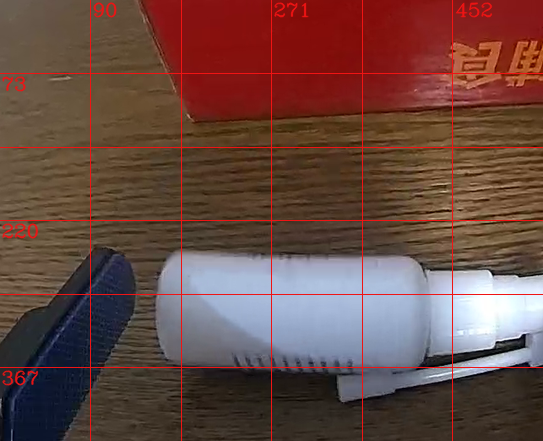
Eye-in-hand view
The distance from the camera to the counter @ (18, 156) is 7 inches.
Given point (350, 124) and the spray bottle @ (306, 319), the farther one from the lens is point (350, 124).
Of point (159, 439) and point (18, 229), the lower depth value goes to point (159, 439).
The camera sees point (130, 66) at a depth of 8 inches.
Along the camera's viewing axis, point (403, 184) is 6 inches out.
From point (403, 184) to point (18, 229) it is 5 inches.
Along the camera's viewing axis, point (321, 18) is 5 inches out.
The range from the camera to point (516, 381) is 5 inches.
